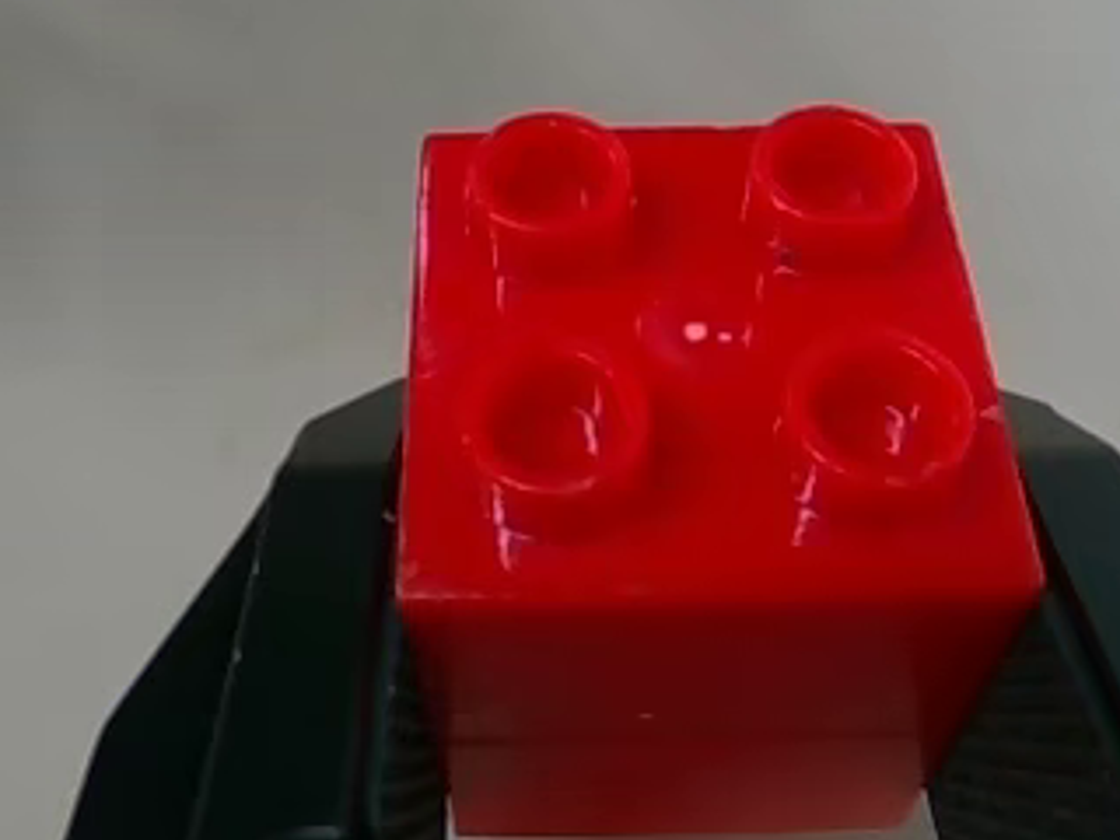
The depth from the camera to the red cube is 6.6 cm.
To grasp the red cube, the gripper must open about 3.1 cm.
